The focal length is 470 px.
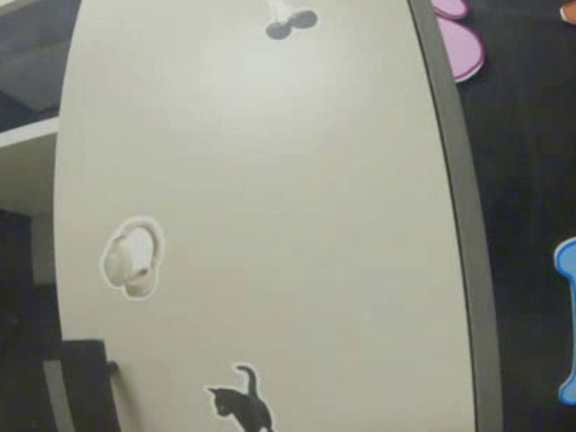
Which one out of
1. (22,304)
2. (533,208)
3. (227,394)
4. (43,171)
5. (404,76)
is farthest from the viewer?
(533,208)

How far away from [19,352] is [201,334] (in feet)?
1.384

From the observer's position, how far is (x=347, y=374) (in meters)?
0.243

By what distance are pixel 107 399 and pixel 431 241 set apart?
0.205m

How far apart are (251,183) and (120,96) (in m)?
0.119

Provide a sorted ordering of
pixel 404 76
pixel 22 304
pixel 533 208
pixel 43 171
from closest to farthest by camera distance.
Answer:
pixel 404 76 < pixel 43 171 < pixel 22 304 < pixel 533 208

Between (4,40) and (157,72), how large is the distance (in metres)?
0.284

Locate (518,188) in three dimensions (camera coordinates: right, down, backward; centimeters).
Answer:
(35.3, -5.5, -64.1)

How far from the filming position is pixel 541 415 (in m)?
0.598

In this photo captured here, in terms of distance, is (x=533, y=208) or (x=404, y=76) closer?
(x=404, y=76)

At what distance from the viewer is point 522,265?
2.056 ft

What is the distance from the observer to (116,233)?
26.4 centimetres

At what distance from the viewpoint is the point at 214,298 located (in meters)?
0.254

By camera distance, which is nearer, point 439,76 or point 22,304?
point 439,76

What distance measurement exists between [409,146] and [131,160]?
17.2 centimetres

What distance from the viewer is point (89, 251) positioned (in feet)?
0.859

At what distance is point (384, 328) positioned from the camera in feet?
0.813

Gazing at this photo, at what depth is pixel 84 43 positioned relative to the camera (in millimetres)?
304

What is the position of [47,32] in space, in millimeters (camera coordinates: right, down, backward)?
(-265, -233, -414)

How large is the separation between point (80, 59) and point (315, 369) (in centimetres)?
29.5

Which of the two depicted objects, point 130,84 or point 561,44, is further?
point 561,44

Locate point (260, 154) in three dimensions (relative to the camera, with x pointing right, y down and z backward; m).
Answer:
(-0.017, -0.042, -0.271)

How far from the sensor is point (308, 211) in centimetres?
26.3
